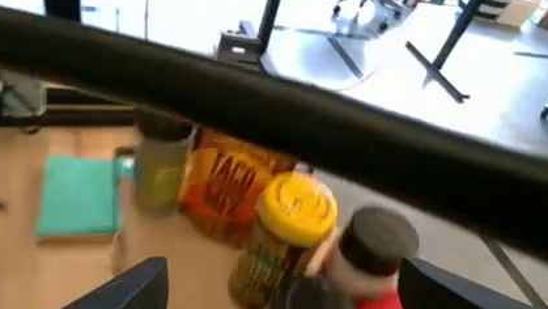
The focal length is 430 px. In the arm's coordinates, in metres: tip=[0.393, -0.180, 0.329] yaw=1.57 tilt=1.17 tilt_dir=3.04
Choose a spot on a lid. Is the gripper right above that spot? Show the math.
Lid: at (297, 204)
Where the gripper would land: below the picture
Error right in the picture ~ 0.043 m
Error up in the picture ~ 0.119 m
Picture right, in the arm's axes = (cos(yaw), sin(yaw)) = (cos(1.57), sin(1.57)) = (0.001, 1.000)
Picture up, in the arm's axes = (-sin(yaw), cos(yaw)) = (-1.000, 0.001)
Move = error right * picture right + error up * picture up = 0.043 * (0.001, 1.000) + 0.119 * (-1.000, 0.001) = (-0.119, 0.043) m
Goal = tip + move = (0.393, -0.180) + (-0.119, 0.043) = (0.274, -0.137) m
Length of the move = sqrt((-0.119)**2 + 0.043**2) = 0.127 m
Lined up (within 0.02 m)? 0.127 >= 0.02, so no
